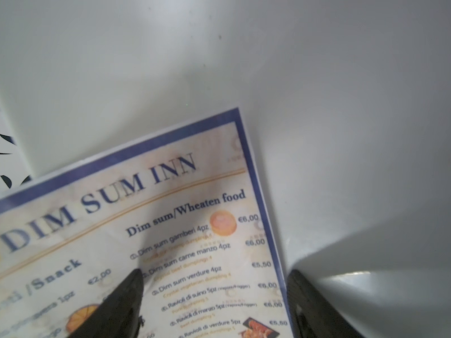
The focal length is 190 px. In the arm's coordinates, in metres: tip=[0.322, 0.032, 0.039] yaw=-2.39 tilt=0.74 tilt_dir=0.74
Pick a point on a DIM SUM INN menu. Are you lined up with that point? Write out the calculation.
DIM SUM INN menu: at (158, 206)
Spot straight below the gripper: (224, 276)
Offset right in the picture ≈ -0.029 m
Offset up in the picture ≈ 0.033 m
Picture right, in the arm's axes = (cos(yaw), sin(yaw)) = (cos(-2.39), sin(-2.39)) = (-0.731, -0.683)
Picture up, in the arm's axes = (-sin(yaw), cos(yaw)) = (0.683, -0.731)
Move = offset right · picture right + offset up · picture up = -0.029 · (-0.731, -0.683) + 0.033 · (0.683, -0.731) = (0.044, -0.004) m
Target = tip + move = (0.322, 0.032) + (0.044, -0.004) = (0.366, 0.028) m
Length of the move = √(0.044² + (-0.004)²) = 0.044 m
Lined up (within 0.02 m)? 0.044 ≥ 0.02, so no
